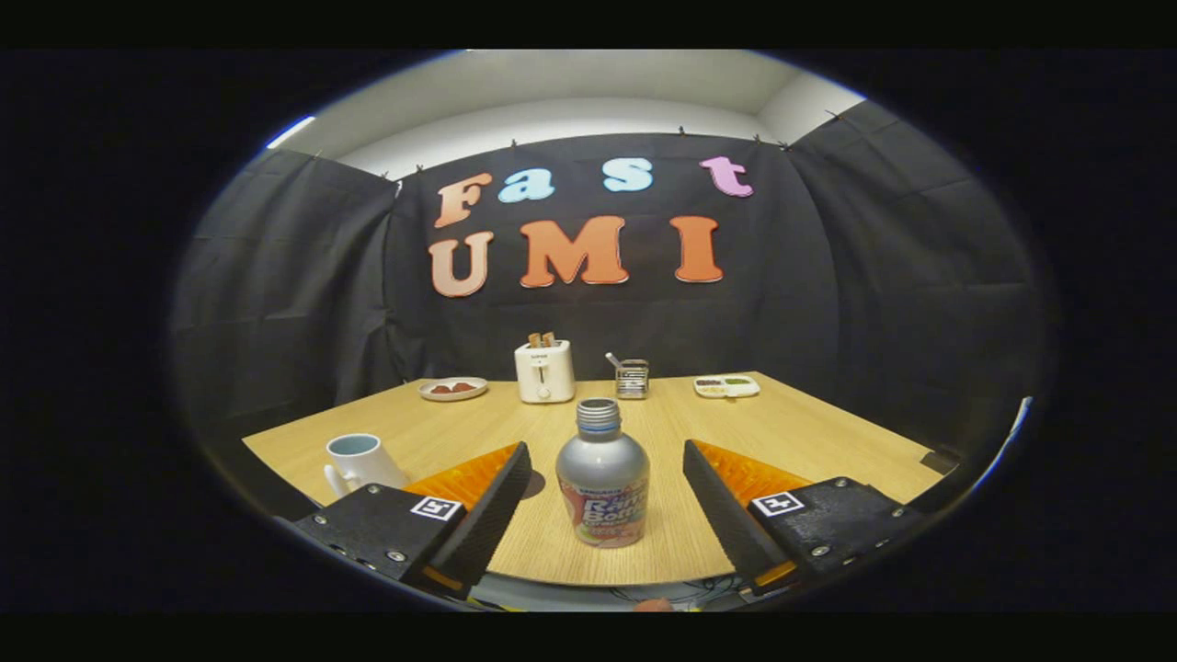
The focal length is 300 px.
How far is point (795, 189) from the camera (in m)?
0.800
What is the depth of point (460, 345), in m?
1.018
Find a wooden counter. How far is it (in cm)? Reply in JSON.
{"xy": [809, 432], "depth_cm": 37.2}
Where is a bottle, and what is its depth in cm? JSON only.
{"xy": [602, 473], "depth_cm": 18.1}
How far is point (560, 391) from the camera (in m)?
0.703
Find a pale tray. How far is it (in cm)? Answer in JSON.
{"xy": [726, 386], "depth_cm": 68.4}
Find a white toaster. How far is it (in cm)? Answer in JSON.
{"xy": [544, 371], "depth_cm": 70.2}
